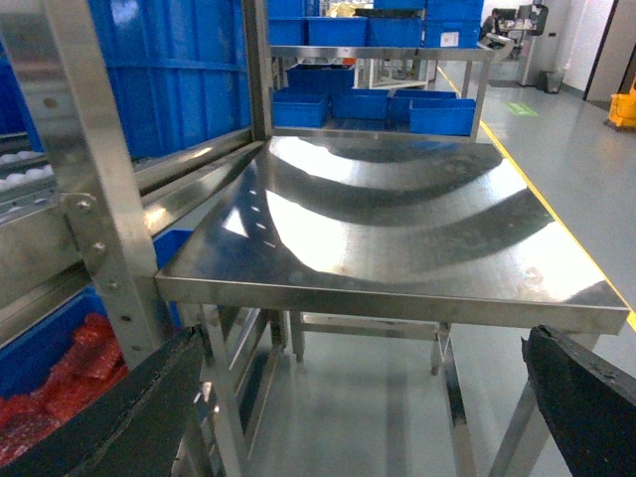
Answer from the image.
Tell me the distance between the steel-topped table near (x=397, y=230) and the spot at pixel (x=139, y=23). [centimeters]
about 52.7 centimeters

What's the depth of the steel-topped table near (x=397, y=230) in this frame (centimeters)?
about 58.4 centimeters

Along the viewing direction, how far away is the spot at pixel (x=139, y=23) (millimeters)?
about 637 millimeters

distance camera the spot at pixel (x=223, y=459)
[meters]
about 0.716 meters

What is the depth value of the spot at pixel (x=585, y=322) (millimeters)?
about 433 millimeters

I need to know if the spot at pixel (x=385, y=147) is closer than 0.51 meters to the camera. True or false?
false

